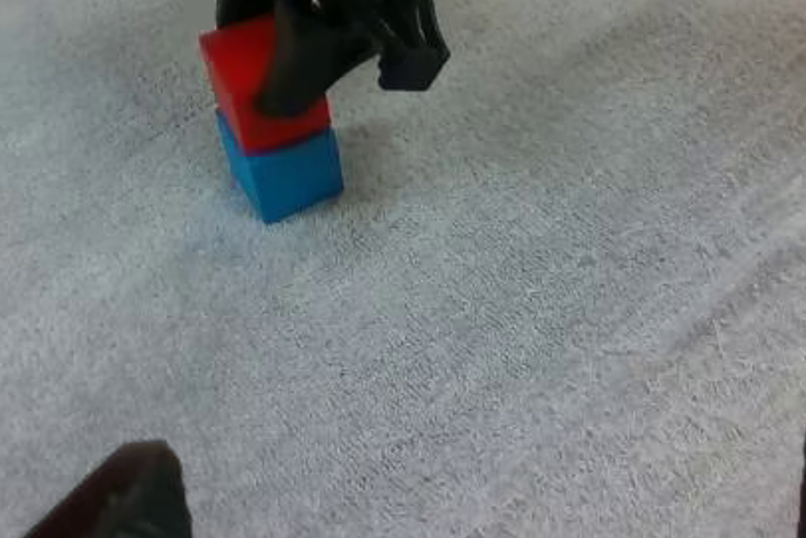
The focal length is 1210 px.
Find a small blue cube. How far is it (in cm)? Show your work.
Pixel: (296, 175)
Endpoints: (230, 170), (334, 141)
Span in pixels = sqrt((334 - 230)^2 + (170 - 141)^2) = 108 px
Actual span ≈ 4.7 cm
Distance from the camera = focal length * actual span / span in pixels = 1210 * 4.7 / 108 = 52.7 cm
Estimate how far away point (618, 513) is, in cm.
41.0
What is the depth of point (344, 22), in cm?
40.0
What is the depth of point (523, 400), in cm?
44.2
